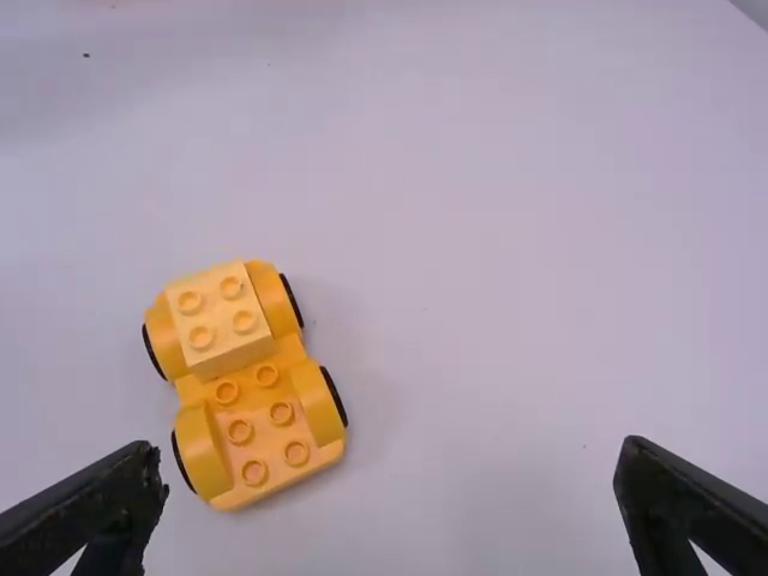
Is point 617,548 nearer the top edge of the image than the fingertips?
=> no
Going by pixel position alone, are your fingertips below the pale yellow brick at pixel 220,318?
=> yes
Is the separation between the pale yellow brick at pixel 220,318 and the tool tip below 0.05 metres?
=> no
